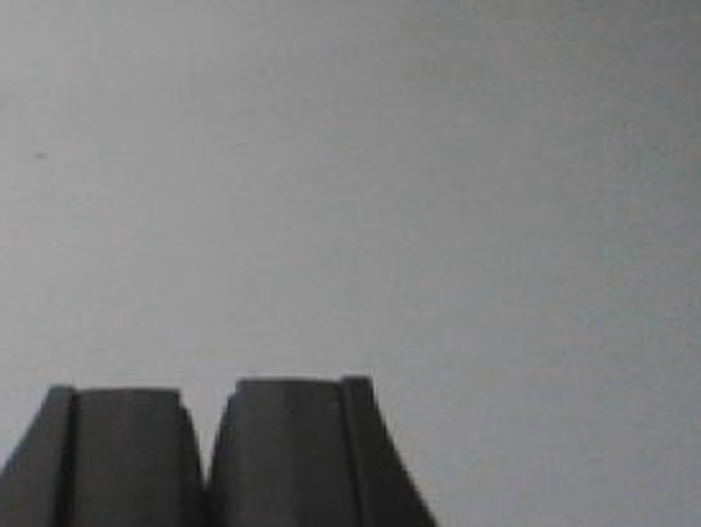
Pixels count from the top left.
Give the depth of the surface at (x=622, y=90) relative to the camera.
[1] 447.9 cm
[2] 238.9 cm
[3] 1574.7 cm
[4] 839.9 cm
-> [2] 238.9 cm
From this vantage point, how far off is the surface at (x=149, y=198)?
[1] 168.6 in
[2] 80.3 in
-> [2] 80.3 in
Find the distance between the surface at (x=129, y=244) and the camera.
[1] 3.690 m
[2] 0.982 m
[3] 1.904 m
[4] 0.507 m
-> [3] 1.904 m
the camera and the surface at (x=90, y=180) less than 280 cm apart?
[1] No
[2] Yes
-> [2] Yes
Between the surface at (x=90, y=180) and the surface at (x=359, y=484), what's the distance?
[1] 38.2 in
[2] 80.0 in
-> [2] 80.0 in
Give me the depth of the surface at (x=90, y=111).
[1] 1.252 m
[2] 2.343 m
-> [2] 2.343 m
